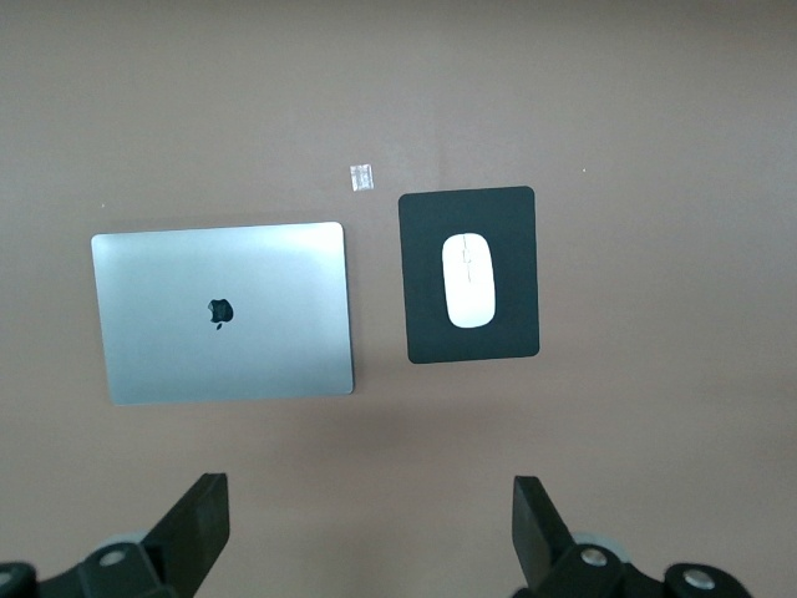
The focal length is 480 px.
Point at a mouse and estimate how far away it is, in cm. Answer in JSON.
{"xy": [470, 279], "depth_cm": 57.4}
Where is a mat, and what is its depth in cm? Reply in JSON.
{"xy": [422, 336], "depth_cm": 59.7}
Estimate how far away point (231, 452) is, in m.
0.61
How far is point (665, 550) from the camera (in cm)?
62.7
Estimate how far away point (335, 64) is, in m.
0.56
